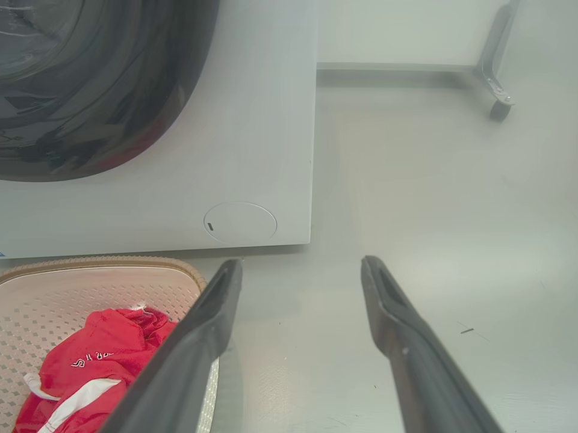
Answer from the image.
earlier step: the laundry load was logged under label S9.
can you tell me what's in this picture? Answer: a gripper is open over a pale, shiny floor, next to a basket with red clothing in it and the front of a white appliance with a dark round door.
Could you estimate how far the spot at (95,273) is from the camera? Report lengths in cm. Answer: 39.0
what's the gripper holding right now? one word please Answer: nothing
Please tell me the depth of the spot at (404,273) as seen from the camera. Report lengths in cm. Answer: 47.3
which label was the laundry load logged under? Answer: it was logged under label S9.
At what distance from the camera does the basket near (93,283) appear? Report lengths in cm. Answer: 39.8
